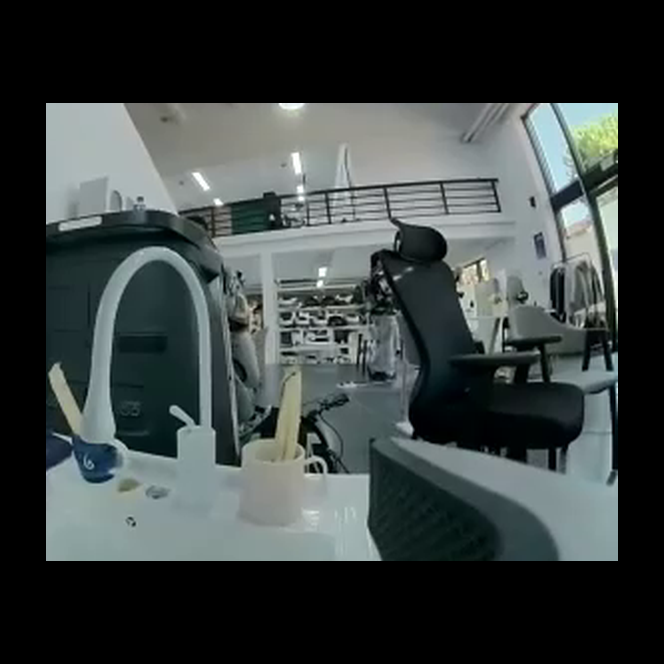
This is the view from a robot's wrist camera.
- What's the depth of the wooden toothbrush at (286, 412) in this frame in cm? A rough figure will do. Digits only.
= 42
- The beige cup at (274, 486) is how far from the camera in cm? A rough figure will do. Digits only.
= 36
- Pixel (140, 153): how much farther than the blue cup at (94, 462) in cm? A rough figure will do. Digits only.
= 195
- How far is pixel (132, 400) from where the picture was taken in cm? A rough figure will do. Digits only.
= 57
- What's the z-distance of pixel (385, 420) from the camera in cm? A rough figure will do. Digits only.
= 258
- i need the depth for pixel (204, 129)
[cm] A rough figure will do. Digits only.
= 504
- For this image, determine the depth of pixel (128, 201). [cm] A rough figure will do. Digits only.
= 184
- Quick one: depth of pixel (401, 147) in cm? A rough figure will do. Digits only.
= 559
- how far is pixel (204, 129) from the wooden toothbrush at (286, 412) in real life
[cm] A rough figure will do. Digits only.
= 673
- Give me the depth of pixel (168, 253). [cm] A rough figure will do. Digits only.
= 27
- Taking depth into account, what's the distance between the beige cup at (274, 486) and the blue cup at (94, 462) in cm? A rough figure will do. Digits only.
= 28
